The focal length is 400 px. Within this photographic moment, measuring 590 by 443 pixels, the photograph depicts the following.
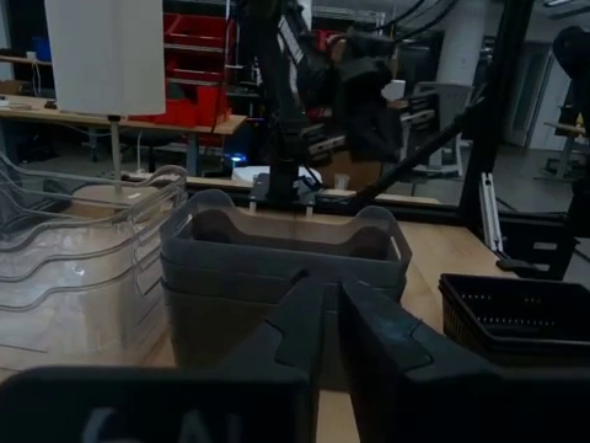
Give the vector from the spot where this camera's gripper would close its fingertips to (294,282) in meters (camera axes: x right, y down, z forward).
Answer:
(-0.012, 0.026, 0.190)

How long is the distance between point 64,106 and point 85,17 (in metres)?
0.140

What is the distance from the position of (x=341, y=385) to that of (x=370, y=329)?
0.955 ft

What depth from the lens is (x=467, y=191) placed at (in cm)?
79.0

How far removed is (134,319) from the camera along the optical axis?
0.363m

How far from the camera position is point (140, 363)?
13.73 inches

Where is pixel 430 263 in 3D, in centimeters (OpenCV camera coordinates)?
(21.6, 6.7, 62.8)

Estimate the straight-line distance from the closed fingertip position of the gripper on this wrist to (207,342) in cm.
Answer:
25.6

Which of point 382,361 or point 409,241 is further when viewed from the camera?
point 409,241

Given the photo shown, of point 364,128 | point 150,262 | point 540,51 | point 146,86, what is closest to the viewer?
point 150,262

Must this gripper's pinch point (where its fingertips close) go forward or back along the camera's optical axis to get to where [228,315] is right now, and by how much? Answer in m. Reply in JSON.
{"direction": "forward", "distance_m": 0.211}

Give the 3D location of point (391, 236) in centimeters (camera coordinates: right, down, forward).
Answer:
(9.2, 1.5, 38.0)

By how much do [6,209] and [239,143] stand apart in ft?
9.148

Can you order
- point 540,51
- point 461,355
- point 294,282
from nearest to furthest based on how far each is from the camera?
point 461,355 → point 294,282 → point 540,51

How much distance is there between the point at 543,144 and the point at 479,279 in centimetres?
521.4

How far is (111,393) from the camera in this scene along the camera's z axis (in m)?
0.033

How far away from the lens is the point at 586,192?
0.755 metres

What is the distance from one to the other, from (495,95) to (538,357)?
54.6 centimetres

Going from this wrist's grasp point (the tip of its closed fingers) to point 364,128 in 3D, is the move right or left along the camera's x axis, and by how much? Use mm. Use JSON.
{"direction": "right", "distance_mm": 76}

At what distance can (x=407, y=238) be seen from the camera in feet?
2.398

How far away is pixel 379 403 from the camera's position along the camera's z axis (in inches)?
2.88

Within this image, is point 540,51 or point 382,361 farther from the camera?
point 540,51

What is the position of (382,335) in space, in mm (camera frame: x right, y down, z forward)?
(16, 21, 72)

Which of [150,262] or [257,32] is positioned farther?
[257,32]

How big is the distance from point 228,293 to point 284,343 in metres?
0.253

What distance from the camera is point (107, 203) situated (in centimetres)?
65.9

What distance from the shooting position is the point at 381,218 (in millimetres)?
412
